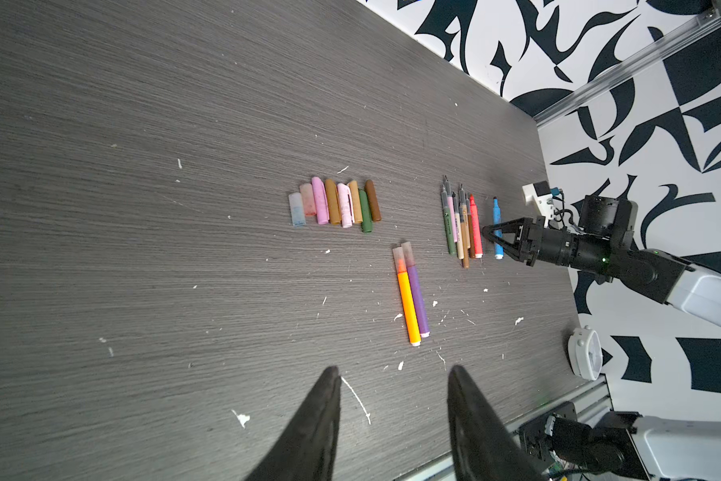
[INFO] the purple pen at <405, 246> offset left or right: Right by 2.6 centimetres.
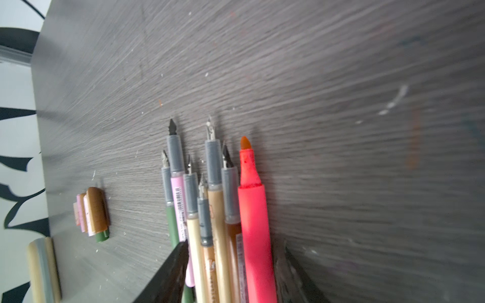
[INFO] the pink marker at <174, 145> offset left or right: Left by 4.4 centimetres.
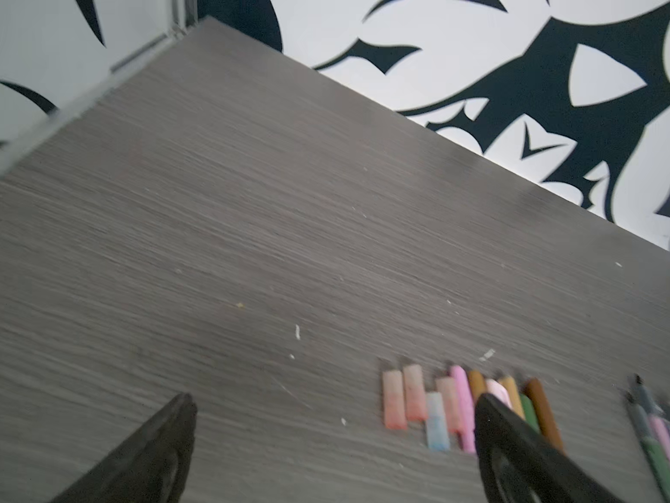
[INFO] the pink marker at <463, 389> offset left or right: Right by 11.2 centimetres.
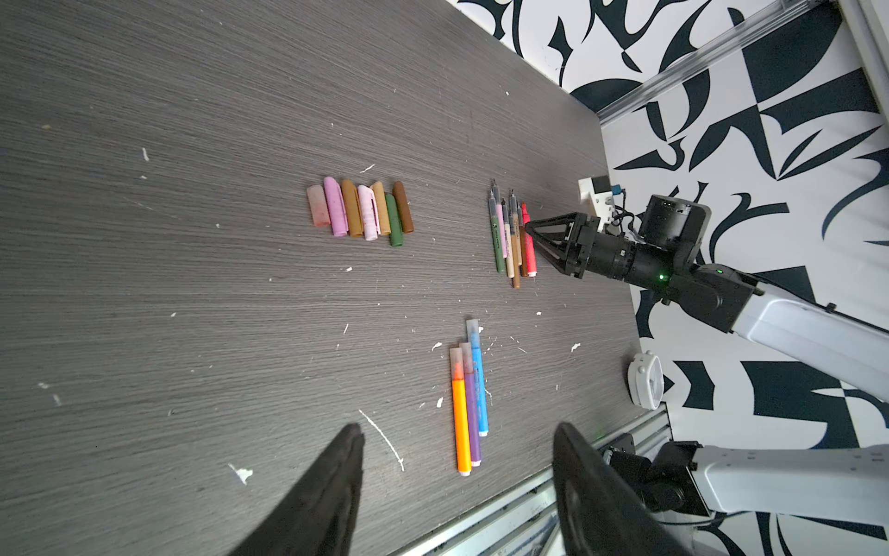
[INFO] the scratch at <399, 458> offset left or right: Left by 5.6 centimetres.
